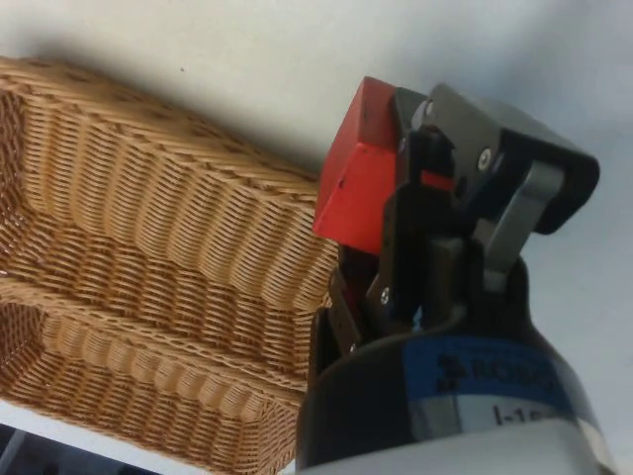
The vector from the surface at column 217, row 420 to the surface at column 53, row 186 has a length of 31.6 cm.
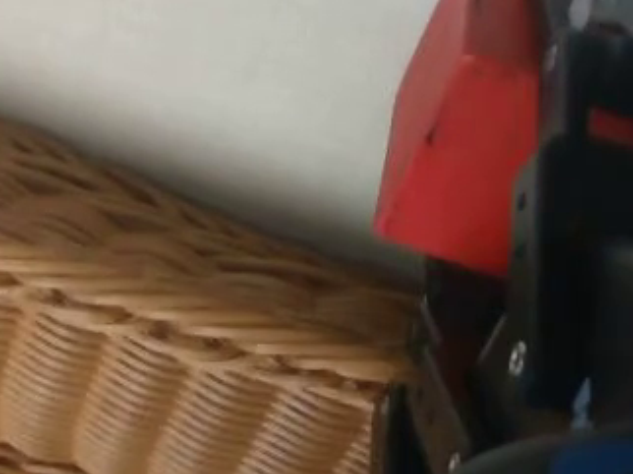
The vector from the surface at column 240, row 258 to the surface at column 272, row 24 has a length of 6.0 cm.
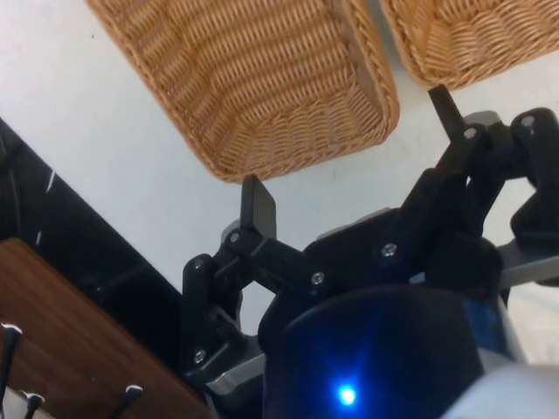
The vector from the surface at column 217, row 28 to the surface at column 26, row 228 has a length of 96.6 cm.
